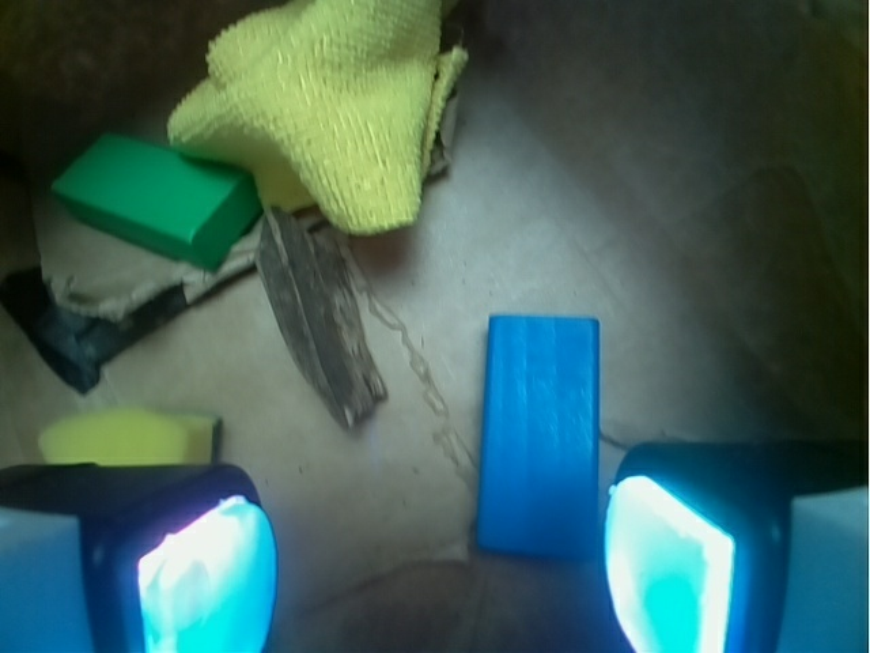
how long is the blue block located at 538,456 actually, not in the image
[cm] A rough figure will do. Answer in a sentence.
At full length, the blue block located at 538,456 measures close to 6 cm.
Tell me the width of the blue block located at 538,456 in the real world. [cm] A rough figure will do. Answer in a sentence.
The breadth of the blue block located at 538,456 is about 3 cm.
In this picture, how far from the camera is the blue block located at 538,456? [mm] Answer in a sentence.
The blue block located at 538,456 sits 114 mm from the camera.
